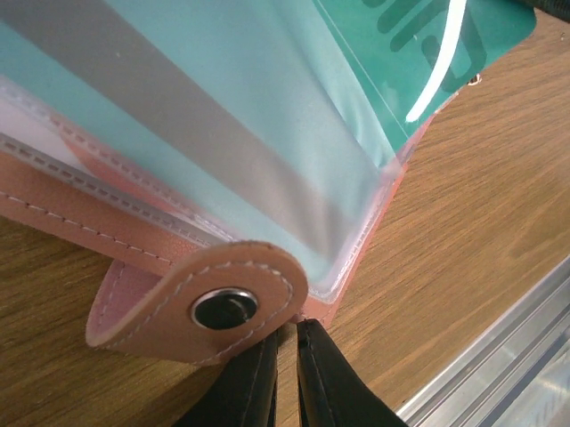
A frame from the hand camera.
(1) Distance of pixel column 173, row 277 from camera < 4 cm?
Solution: No
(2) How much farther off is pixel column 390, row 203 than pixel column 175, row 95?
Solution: 4.6 cm
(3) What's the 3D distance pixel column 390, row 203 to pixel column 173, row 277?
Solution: 7.8 cm
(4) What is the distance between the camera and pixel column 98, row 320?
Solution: 7.0 cm
